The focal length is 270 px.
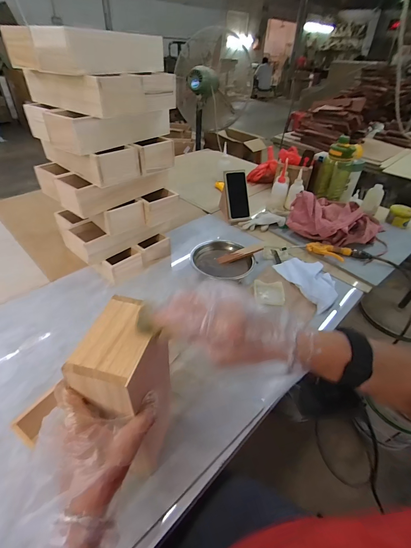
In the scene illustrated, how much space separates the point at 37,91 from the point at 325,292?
0.824 metres

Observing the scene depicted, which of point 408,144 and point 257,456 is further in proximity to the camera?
point 408,144

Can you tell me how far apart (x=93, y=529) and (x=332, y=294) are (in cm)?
65.7

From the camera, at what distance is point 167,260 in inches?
33.14

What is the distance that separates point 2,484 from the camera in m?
0.416

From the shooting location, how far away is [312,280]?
749 mm

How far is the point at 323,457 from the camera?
979 mm

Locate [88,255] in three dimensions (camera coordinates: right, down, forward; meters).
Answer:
(-0.288, -0.046, 0.675)

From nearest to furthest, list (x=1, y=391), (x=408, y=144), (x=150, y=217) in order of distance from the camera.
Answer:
(x=1, y=391) < (x=150, y=217) < (x=408, y=144)

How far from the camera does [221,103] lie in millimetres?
1939

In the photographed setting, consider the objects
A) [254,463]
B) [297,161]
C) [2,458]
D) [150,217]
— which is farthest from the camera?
[297,161]

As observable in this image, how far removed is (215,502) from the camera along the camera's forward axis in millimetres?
488

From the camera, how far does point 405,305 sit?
5.280ft

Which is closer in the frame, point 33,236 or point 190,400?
point 190,400

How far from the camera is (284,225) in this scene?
99.7 cm

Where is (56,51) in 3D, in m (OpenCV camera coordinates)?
(-0.264, -0.395, 0.486)

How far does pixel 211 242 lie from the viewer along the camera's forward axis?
78.3 centimetres

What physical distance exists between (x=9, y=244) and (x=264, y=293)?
0.870 meters

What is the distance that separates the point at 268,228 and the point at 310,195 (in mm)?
177

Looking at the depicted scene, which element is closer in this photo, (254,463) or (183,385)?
(183,385)

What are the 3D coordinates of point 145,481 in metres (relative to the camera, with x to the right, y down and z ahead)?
(-0.088, 0.303, 0.401)

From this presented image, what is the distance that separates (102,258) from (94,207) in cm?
14.2

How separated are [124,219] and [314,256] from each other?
58.9cm
